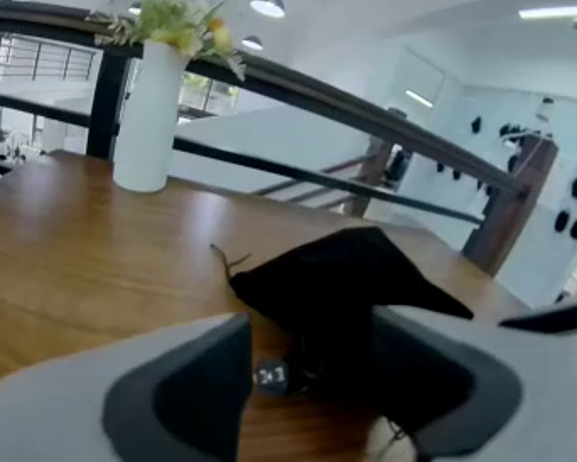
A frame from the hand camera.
| 3D distance between the spot at column 474, row 241 and the spot at column 314, row 132 | 5 ft |
| the spot at column 412, row 31 z-depth | 7 ft |
| the spot at column 314, row 132 depth estimate | 7 ft |
| depth at the spot at column 350, row 58 | 11 ft |
| farther of the spot at column 309, row 157 and the spot at column 474, row 241 | the spot at column 309, row 157 |
| the spot at column 452, row 56 distance to camera | 9 ft |
